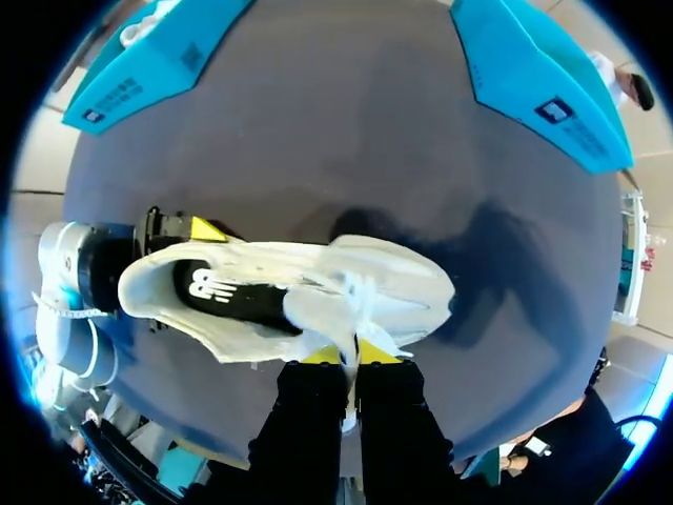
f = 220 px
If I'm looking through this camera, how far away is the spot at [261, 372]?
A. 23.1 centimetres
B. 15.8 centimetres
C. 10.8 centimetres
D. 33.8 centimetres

A

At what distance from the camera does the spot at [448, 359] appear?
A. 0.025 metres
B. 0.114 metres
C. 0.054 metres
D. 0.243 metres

D

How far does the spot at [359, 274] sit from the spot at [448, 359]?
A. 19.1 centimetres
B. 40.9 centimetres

A

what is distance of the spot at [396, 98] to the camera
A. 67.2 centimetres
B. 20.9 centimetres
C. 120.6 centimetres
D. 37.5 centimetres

B

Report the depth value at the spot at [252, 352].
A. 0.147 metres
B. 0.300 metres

A

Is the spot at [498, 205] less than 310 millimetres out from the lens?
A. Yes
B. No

A

